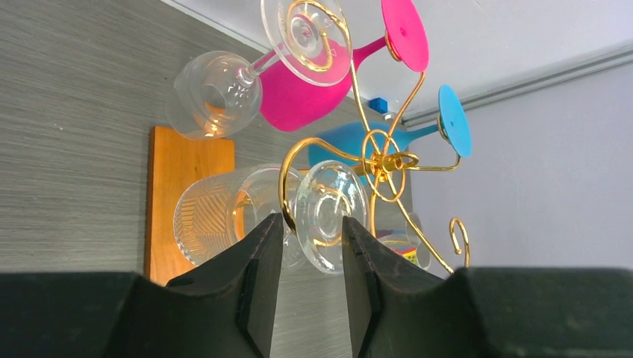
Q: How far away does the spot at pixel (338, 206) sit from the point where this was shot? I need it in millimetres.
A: 170
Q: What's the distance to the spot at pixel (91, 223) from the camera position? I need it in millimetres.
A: 372
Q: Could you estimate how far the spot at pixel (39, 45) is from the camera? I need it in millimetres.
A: 363
